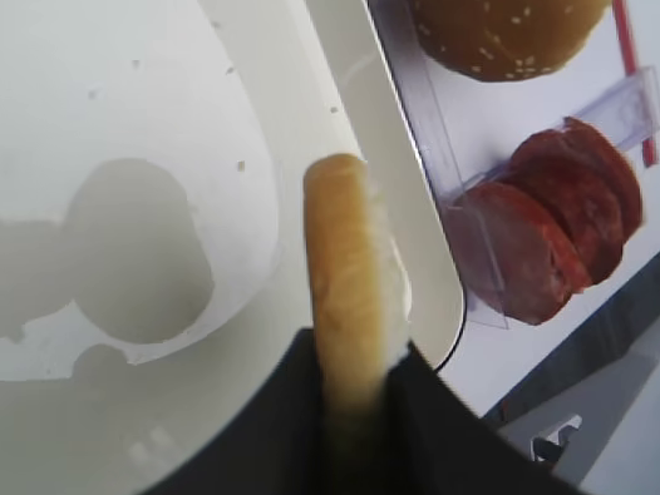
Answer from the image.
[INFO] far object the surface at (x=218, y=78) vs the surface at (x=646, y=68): the surface at (x=646, y=68)
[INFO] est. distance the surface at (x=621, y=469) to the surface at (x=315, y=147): 0.296 meters
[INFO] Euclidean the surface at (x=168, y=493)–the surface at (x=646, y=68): 0.374 meters
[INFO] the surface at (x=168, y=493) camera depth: 0.066 meters
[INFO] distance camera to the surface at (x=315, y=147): 0.238 meters
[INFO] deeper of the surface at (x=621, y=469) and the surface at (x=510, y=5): the surface at (x=621, y=469)
